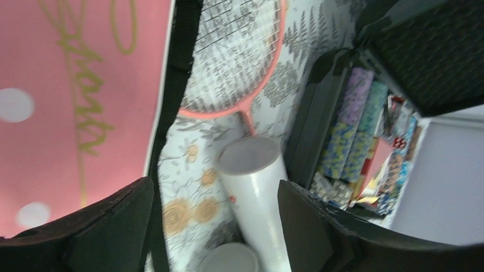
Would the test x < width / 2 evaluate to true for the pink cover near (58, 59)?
Yes

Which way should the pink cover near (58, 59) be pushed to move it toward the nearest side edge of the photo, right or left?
Left

